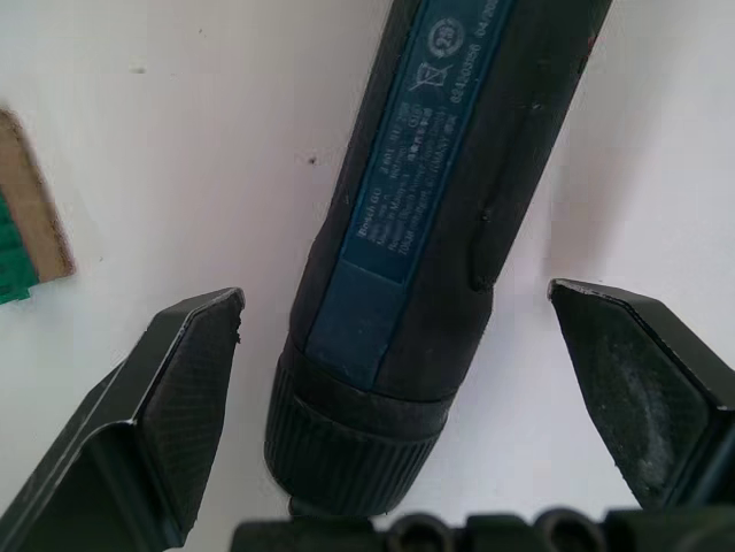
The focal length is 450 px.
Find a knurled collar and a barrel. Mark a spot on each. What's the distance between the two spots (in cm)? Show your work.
Knurled collar: at (355, 453), depth ≈ 8.7 cm
Barrel: at (436, 217), depth ≈ 7.4 cm
Offset across the image ≈ 4.6 cm
Depth offset = 8.7 − 7.4 = 1.3 cm
Total distance = √(offset across the image² + depth offset²) = √(4.6² + 1.3²) = 4.8 cm
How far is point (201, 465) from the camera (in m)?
0.083
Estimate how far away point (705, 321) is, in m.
0.099
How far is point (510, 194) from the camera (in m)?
0.076
